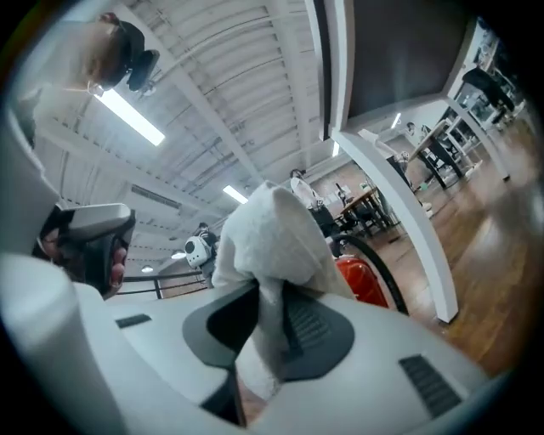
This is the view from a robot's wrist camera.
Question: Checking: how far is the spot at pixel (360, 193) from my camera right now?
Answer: 376.9 cm

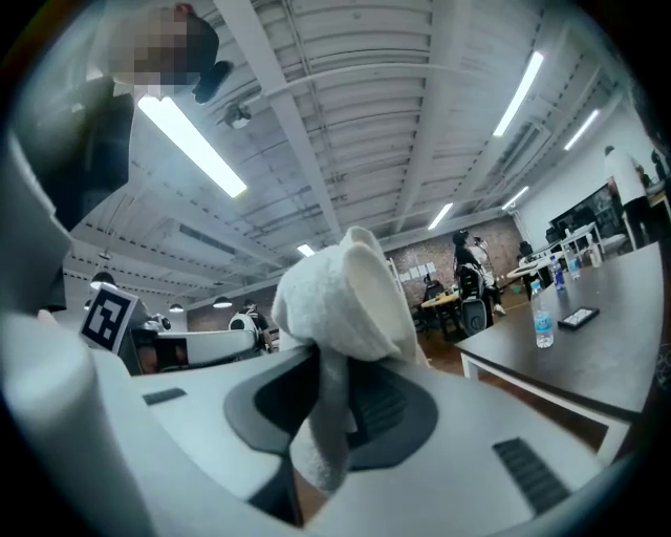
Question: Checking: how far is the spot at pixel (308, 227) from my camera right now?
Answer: 343.7 cm

